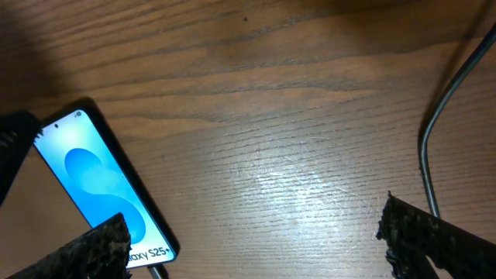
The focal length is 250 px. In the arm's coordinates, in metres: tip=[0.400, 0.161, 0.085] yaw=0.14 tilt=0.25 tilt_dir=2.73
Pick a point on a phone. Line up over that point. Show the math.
Phone: pixel (76, 143)
Where the gripper would land: (273, 148)
Offset right in the image ~ -0.162 m
Offset up in the image ~ -0.005 m
Image right, in the arm's axes = (cos(yaw), sin(yaw)) = (cos(0.14), sin(0.14)) = (0.990, 0.140)
Image up, in the arm's axes = (-sin(yaw), cos(yaw)) = (-0.140, 0.990)
Move = offset right * image right + offset up * image up = -0.162 * (0.990, 0.140) + (-0.005) * (-0.140, 0.990) = (-0.160, -0.028) m
Goal = tip + move = (0.400, 0.161) + (-0.160, -0.028) = (0.240, 0.133) m
Distance to move = sqrt((-0.160)**2 + (-0.028)**2) = 0.162 m
Lined up before the move (within 0.02 m)? 0.162 >= 0.02, so no
